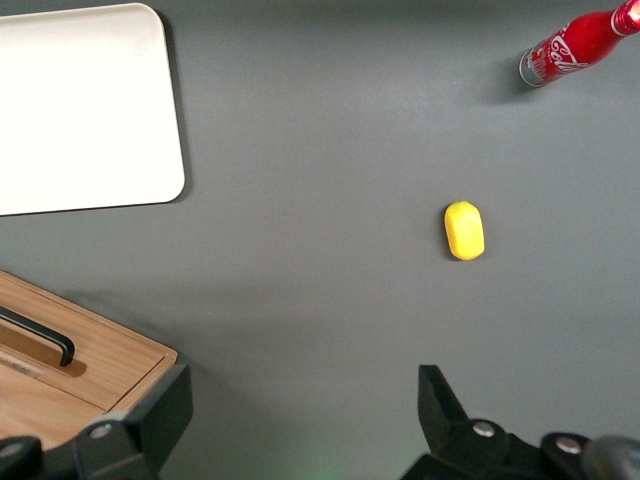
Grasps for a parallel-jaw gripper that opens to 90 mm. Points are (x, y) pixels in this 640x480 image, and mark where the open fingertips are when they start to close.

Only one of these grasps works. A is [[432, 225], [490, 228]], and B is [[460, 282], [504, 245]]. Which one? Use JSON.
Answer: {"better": "A", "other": "misses"}

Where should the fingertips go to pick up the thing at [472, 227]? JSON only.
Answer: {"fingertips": [[438, 235], [483, 224]]}

